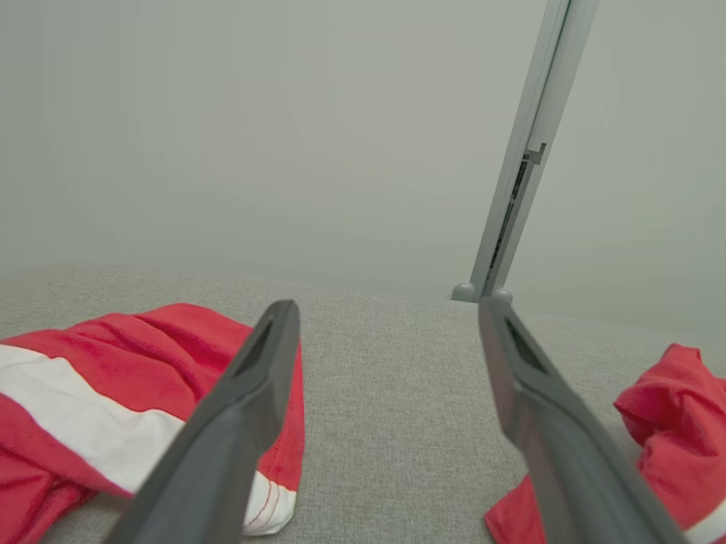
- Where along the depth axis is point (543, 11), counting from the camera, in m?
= 0.625
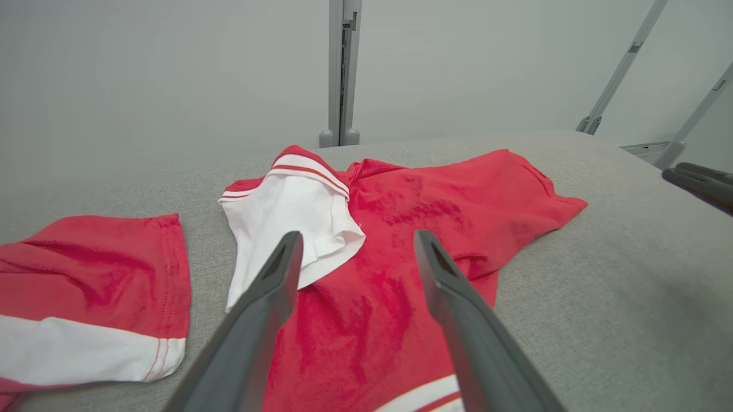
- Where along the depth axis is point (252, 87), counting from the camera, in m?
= 0.607
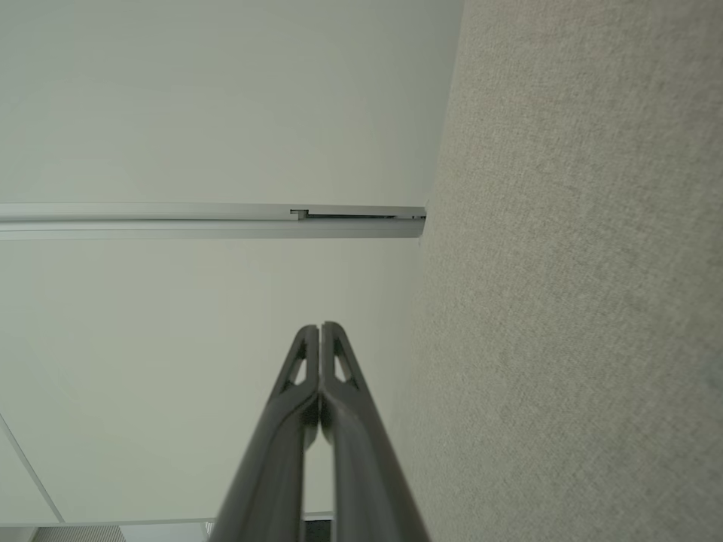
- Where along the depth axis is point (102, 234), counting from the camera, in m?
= 0.656
